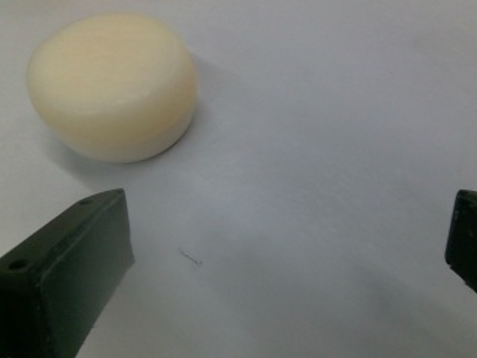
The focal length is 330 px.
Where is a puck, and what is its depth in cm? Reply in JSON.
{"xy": [112, 84], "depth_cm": 12.1}
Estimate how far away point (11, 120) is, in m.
0.157
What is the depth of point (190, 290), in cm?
12.1
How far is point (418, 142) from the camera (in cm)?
15.5
